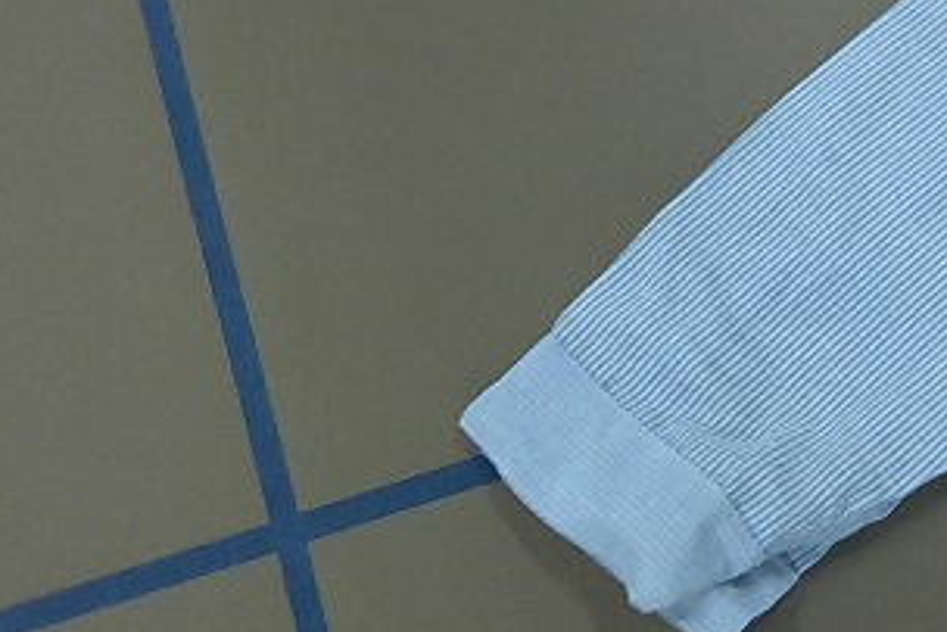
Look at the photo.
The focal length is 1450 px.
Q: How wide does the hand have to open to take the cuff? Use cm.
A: 4.3 centimeters
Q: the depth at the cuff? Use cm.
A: 45.9 centimeters
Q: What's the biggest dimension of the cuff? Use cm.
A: 11.3 centimeters
